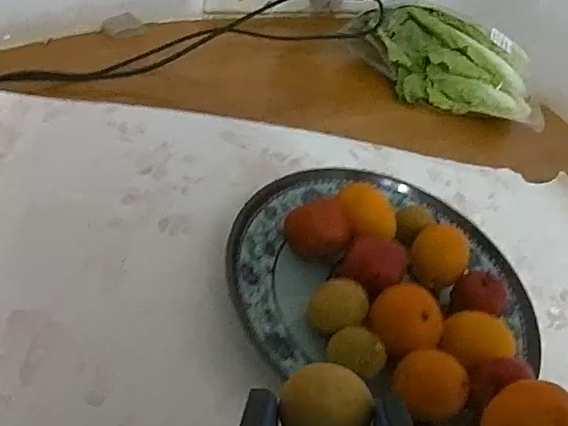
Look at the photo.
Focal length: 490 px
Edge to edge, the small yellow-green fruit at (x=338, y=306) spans 1 inch.
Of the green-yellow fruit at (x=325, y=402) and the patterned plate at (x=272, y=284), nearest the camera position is the green-yellow fruit.
